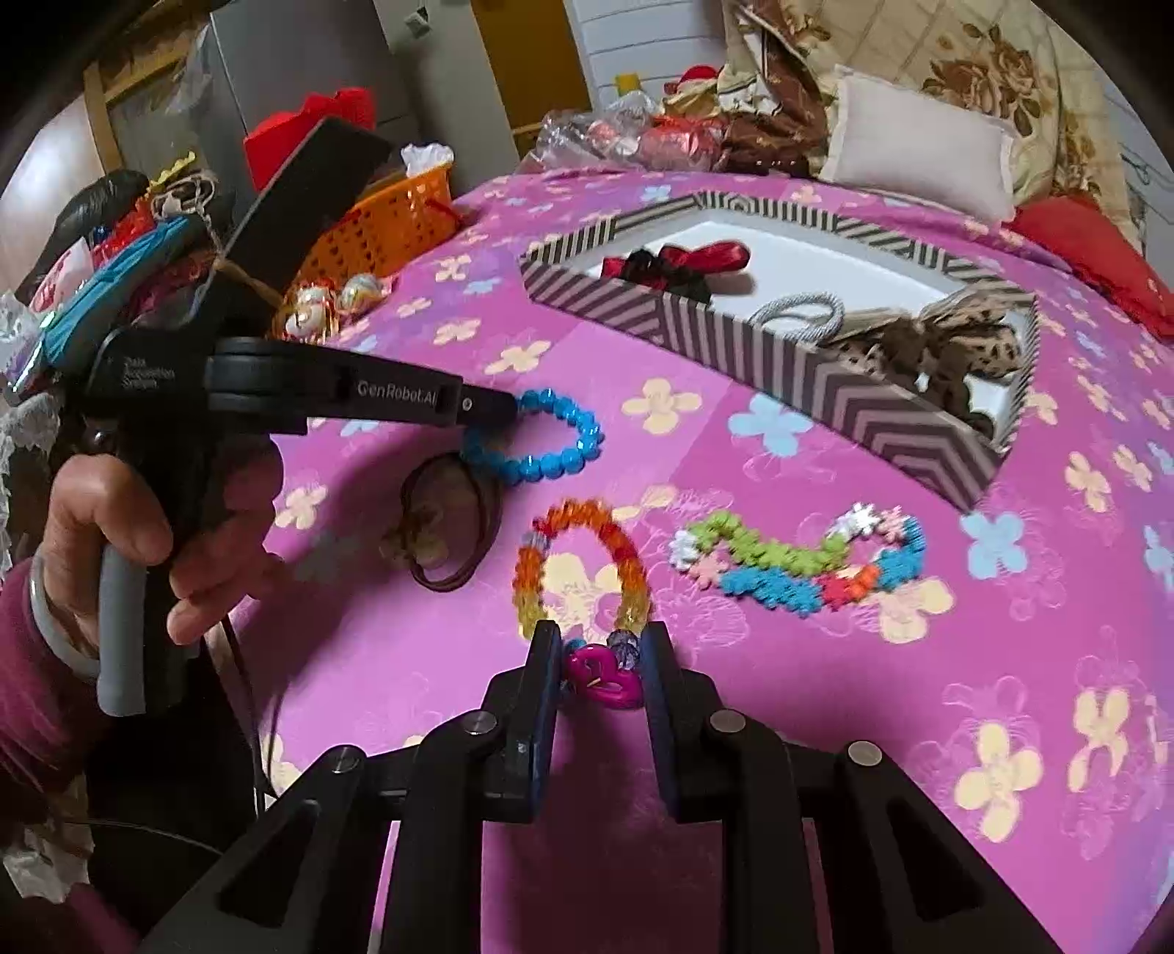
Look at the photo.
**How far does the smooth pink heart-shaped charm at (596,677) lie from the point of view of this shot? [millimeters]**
131 mm

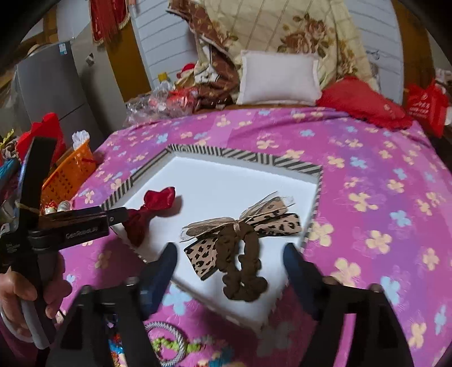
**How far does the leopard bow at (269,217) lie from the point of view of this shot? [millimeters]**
188 mm

